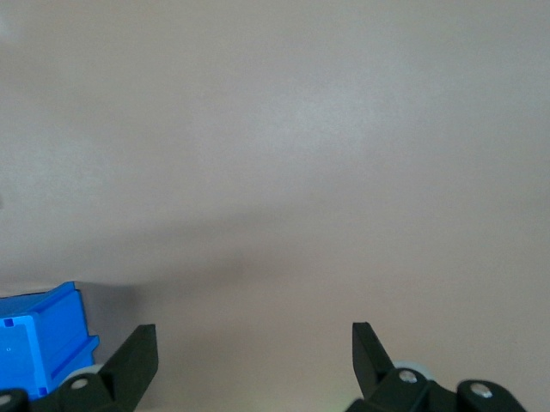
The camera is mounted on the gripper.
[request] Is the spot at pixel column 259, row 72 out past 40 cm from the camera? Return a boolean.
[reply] True
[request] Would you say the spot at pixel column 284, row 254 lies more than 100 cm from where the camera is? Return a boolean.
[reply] False
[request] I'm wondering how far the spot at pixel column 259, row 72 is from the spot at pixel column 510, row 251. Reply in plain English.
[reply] Close to 58.2 cm.
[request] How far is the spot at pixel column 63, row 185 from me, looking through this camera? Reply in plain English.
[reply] That's 61.8 cm.
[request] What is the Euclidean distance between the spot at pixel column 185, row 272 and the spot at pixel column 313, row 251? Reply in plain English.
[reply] About 24.9 cm apart.
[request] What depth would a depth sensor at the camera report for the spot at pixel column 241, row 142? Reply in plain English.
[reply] Roughly 60.7 cm.
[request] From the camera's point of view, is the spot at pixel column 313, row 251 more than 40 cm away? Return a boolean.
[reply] True
